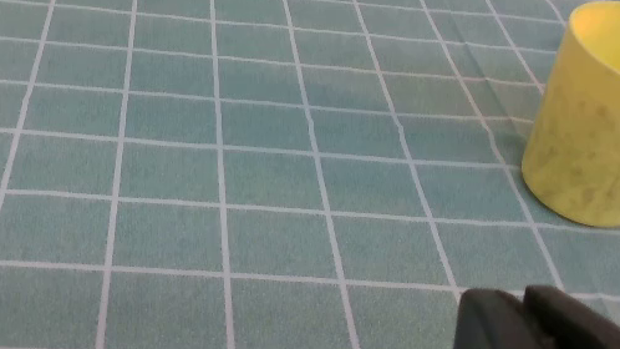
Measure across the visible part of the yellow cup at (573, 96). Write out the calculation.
Physical span ≈ 9.7 cm
Endpoints: (573, 10), (573, 221)
Span in pixels = 221 − 10 = 211 px
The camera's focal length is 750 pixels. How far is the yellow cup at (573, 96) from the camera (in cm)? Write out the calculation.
Distance = focal length × physical span / span in pixels = 750 × 9.7 / 211 = 34.5 cm
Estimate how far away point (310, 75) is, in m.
0.426
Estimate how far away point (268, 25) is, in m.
0.463
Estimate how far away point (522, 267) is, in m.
0.331
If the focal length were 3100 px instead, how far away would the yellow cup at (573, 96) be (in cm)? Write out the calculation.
Distance = focal length × physical span / span in pixels = 3100 × 9.7 / 211 = 142.5 cm
